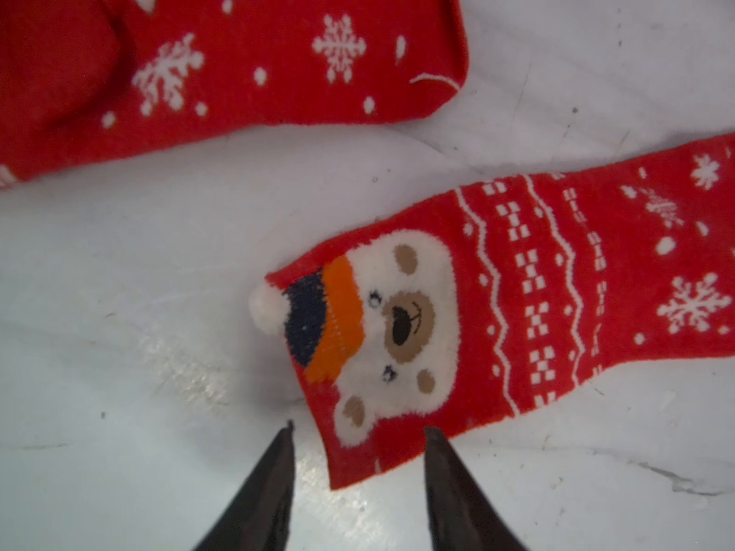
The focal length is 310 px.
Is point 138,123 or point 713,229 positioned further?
point 713,229

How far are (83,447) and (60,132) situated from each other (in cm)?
8.7

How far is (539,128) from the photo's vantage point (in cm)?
11.6

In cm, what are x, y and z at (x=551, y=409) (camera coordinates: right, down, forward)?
(7.5, 5.1, 12.8)

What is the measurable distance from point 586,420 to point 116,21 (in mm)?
207

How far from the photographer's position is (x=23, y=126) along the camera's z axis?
0.075 m

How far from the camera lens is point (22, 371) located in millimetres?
91

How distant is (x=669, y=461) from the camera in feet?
0.465

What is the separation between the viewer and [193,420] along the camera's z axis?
10.1 cm

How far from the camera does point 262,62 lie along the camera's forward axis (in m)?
0.082

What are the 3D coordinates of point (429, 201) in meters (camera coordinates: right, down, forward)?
(0.021, -0.023, 0.104)

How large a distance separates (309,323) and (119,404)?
0.067 m

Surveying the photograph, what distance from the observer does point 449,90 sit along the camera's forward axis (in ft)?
0.328

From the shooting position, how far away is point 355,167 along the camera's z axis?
0.343 ft

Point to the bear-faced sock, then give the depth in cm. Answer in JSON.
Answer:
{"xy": [551, 295], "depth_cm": 10.6}

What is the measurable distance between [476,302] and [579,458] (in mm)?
88

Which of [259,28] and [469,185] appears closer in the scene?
[259,28]
